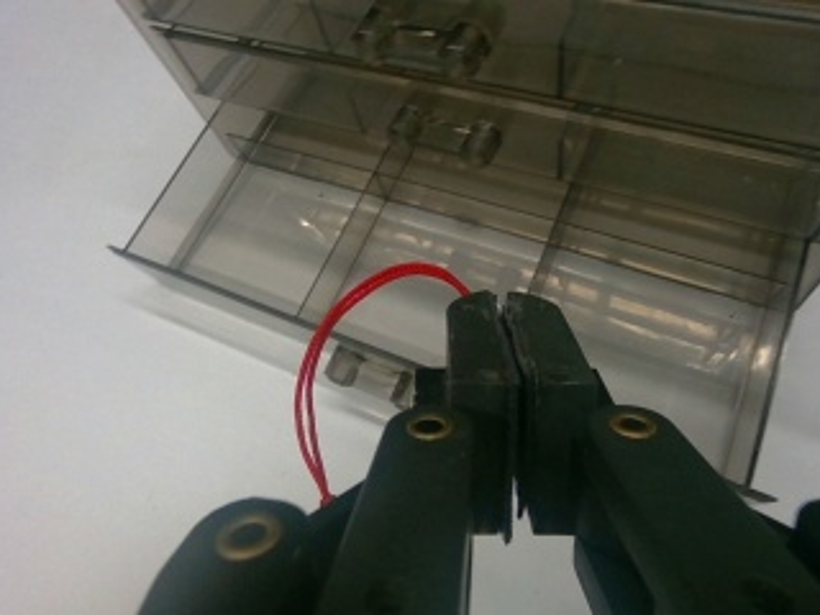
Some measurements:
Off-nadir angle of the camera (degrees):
29 deg
